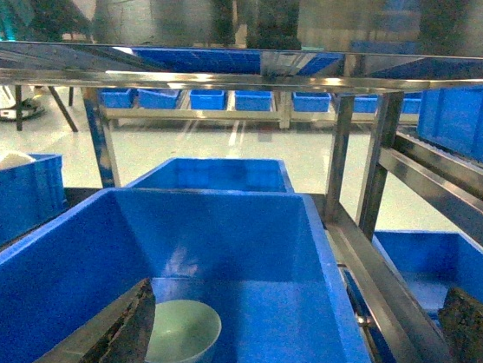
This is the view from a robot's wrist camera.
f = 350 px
Q: Tell me whether the bowl near (187, 325) sits left of the fingers.
A: Yes.
Q: How much does the wrist need to advance for the fingertips to be even with the bowl near (187, 325)?
A: 271 mm.
Q: Teleop check: in the wrist view, should I jog up or down to line up with the bowl near (187, 325), and how far?
A: Down by 317 mm.
